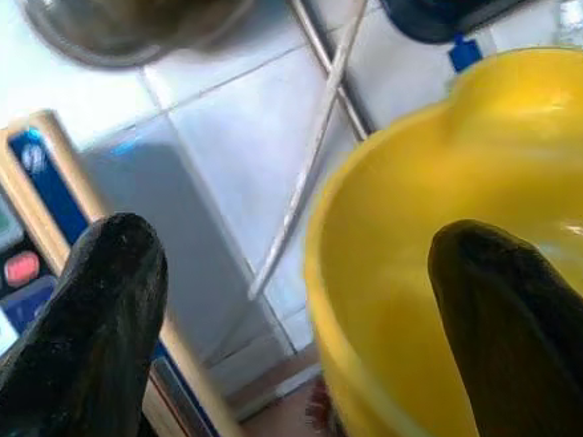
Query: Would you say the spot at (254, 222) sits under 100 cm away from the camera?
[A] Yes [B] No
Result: A
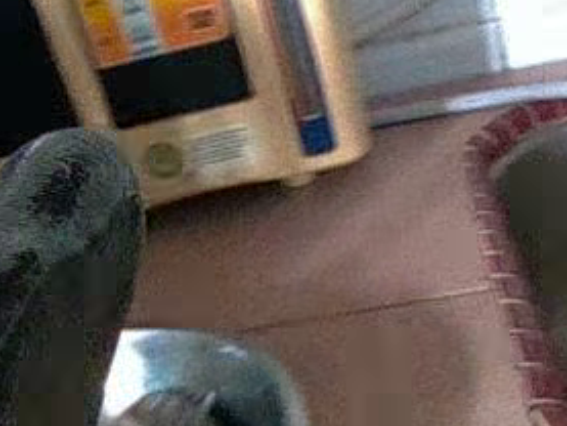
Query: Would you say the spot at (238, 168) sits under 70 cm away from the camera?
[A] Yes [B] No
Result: A
